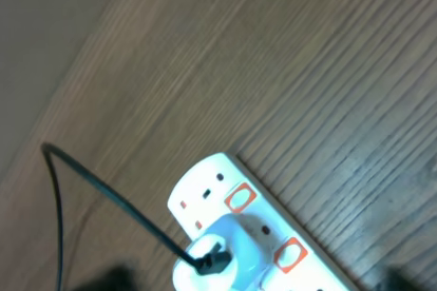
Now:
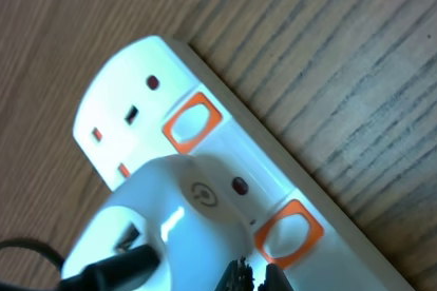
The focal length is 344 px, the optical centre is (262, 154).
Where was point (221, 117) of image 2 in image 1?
[255, 195]
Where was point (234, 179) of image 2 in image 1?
[263, 226]
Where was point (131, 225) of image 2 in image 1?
[217, 242]
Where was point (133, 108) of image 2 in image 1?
[208, 190]
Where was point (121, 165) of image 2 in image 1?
[197, 221]
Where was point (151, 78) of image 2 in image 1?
[219, 174]
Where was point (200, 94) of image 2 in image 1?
[245, 183]
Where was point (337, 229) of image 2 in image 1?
[315, 252]
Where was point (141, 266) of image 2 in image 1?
[224, 259]
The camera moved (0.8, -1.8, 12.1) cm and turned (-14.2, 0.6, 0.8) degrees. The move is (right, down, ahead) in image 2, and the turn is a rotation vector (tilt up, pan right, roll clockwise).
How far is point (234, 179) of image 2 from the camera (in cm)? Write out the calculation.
Same point in image 1: (263, 226)
Lens distortion: small
With the camera's turn undone = (263, 226) rotated by (14.2, -0.6, -0.8) degrees = (260, 140)
Parallax in y = 140 - 179 = -39 px
Pixels from centre = 140 - 154 = -14 px
Depth = (focal length * move down - pixels from centre * move ahead) / parallax = (344 * (-1.8) - (-14) * 12.1) / (-39) = (-619.2 - (-169.4)) / (-39) = -449.8 / (-39) = 11.5 cm
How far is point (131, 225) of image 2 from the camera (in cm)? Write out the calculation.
Same point in image 1: (217, 242)
Lens distortion: small
With the camera's turn undone = (217, 242) rotated by (14.2, -0.6, -0.8) degrees = (215, 156)
Parallax in x = 215 - 131 = 84 px
Pixels from centre = 215 - 262 = -47 px
Depth = (focal length * move right - pixels from centre * move ahead) / parallax = (344 * 0.8 - (-47) * 12.1) / 84 = (275.2 - (-568.7)) / 84 = 843.9 / 84 = 10.0 cm
